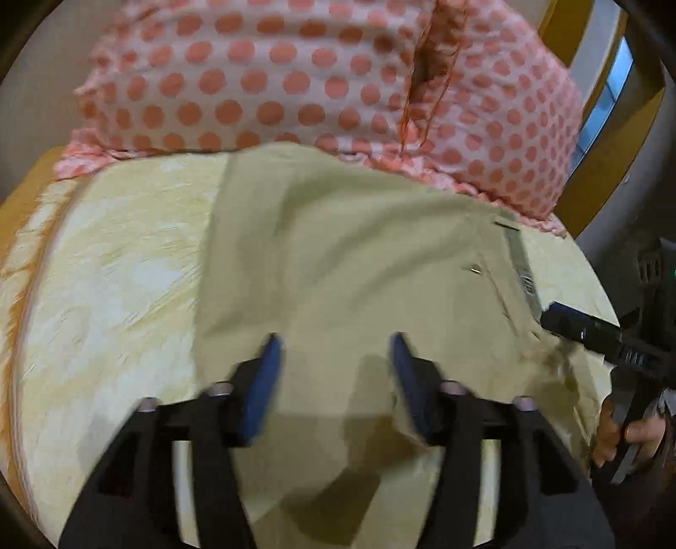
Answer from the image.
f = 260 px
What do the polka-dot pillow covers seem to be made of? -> Soft fabric
If you stretched a string from the point at (213, 308) straight to the small metal button near (475, 268), how long would it be? -> 21cm
Camera-to-point at (314, 132) range? -> 26cm
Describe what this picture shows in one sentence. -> A khaki garment lies on a pale yellow patterned bedspread in front of polka-dot pillows, with black gripper fingers at the bottom and another gripper held by a hand on the right.
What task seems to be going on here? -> Someone seems to be handling or folding a garment with hand-held grippers.
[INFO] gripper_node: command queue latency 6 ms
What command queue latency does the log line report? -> 6 ms
Is the small metal button near (475, 268) in excess of 51cm from the lens? Write 1 for yes and 0 for no. -> 0
Next: the spot near (522, 270) or the khaki cotton pants near (347, 262), which is closer to the camera? -> The khaki cotton pants
